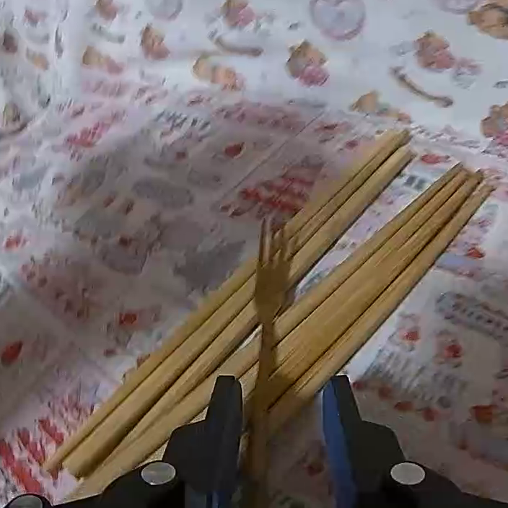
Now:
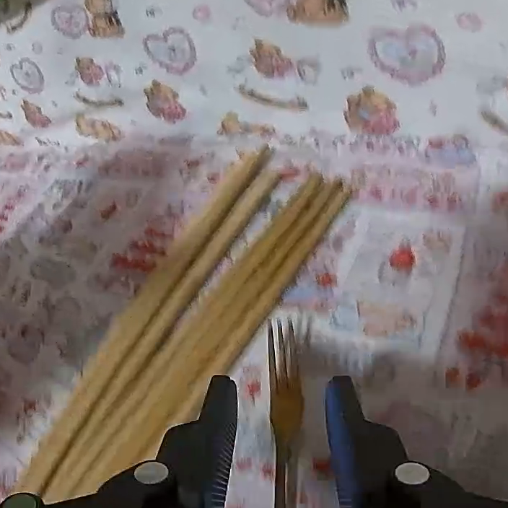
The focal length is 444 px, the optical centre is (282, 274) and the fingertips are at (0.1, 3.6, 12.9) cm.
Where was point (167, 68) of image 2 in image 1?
[325, 33]
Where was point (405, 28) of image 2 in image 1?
out of view
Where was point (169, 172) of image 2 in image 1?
[303, 130]
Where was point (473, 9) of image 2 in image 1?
out of view
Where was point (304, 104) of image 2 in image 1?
[449, 102]
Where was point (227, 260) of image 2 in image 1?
[373, 216]
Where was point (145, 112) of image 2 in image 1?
[281, 69]
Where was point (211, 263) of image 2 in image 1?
[352, 215]
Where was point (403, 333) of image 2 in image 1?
out of view
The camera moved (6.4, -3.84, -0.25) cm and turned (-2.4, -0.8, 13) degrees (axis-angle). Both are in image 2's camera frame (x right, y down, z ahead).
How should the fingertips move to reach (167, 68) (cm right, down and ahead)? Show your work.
In image 1: (325, 33)
Lens distortion: too large to triangulate
Depth by eye ≈ 23.9 cm
Right of the camera ≈ -6.9 cm
Down from the camera ≈ -12.3 cm
From the fingertips = (right, down, depth) − fingertips = (-6.9, -12.3, 23.9) − (0.1, 3.6, 12.9) = (-7.0, -15.9, 11.0) cm
Between the fingers? no
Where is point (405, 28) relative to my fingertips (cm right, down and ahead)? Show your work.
In image 1: out of view, so can't triangulate
Depth by eye ≈ 17.4 cm
Right of the camera ≈ 5.6 cm
Down from the camera ≈ -11.2 cm
From the fingertips = (right, down, depth) − fingertips = (5.6, -11.2, 17.4) − (0.1, 3.6, 12.9) = (5.5, -14.8, 4.5) cm
Between the fingers? no
